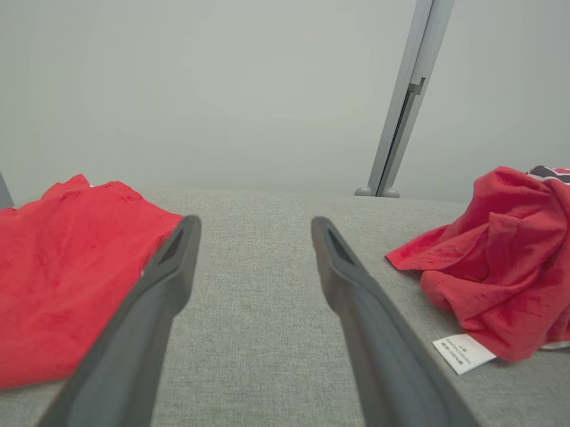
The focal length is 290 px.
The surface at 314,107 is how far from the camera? 24.7 inches
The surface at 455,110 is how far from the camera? 25.3 inches
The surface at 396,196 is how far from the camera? 29.6 inches
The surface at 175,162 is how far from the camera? 26.8 inches
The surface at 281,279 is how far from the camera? 10.2 inches
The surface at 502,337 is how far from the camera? 8.2 inches
